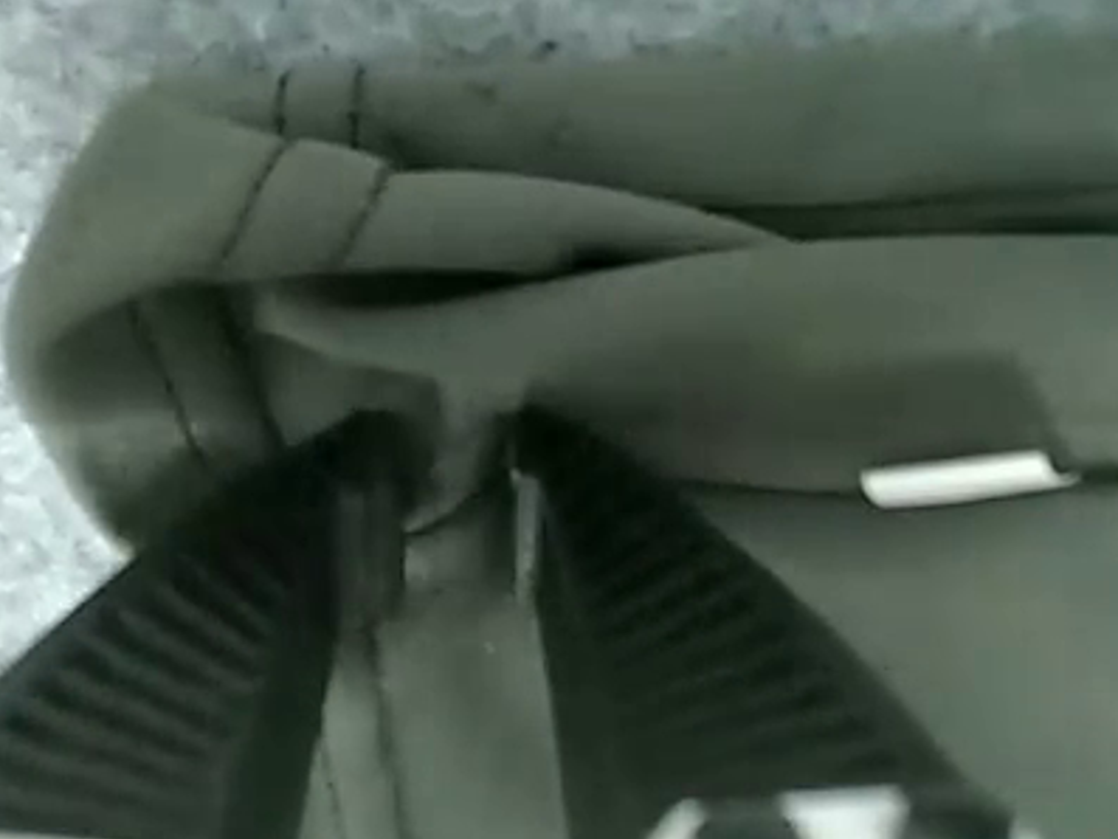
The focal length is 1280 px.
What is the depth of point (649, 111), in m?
0.115
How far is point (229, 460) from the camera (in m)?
0.129
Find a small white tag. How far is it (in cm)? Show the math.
Position in the image: (964, 480)
Endpoints: (863, 491), (1056, 469)
Span in pixels = √((1056 - 863)² + (491 - 469)²) = 194 px
Actual span ≈ 1.8 cm
Distance from the camera = focal length × actual span / span in pixels = 1280 × 1.8 / 194 = 11.9 cm
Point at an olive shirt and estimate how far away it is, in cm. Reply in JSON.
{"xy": [761, 330], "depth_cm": 11.8}
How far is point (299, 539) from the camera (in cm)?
11.1
